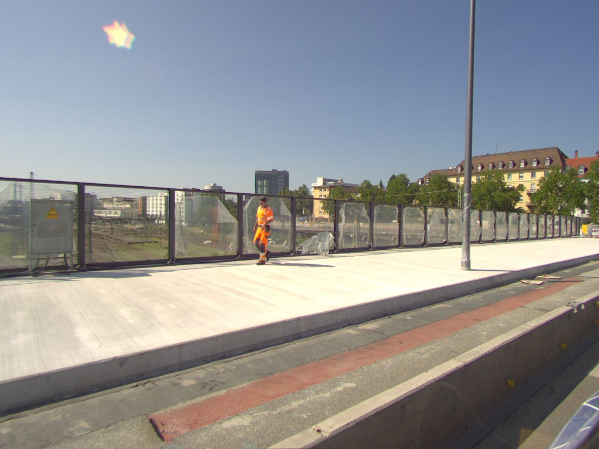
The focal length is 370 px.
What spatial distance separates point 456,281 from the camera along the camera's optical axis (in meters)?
8.26

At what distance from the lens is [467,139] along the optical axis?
1004 cm

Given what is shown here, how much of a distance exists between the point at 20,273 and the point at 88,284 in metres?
1.60

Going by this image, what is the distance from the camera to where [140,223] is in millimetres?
8705

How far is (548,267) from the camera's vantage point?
12.1 m

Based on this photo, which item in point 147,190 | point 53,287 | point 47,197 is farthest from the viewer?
point 147,190

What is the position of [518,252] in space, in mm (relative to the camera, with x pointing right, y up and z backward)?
(9150, -1098, -15600)

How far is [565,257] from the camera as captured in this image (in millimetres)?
13984

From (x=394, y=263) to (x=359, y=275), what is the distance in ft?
8.00

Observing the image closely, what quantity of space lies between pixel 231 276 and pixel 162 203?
2.95 m

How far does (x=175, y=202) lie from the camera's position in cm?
922

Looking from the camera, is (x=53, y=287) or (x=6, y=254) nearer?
(x=53, y=287)

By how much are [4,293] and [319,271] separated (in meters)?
5.96

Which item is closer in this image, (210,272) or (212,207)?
(210,272)

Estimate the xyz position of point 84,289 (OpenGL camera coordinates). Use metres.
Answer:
(-3.60, -1.03, -6.18)

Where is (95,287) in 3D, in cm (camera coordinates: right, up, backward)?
(-346, -103, -629)

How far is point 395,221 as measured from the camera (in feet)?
51.1

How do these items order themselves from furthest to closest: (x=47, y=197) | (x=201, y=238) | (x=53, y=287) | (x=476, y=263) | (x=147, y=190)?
1. (x=476, y=263)
2. (x=201, y=238)
3. (x=147, y=190)
4. (x=47, y=197)
5. (x=53, y=287)

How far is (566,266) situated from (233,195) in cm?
1205

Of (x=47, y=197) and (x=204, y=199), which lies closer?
(x=47, y=197)

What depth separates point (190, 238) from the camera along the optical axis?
963 cm

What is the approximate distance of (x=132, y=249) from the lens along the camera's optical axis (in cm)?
859

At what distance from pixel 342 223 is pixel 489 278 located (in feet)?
17.6
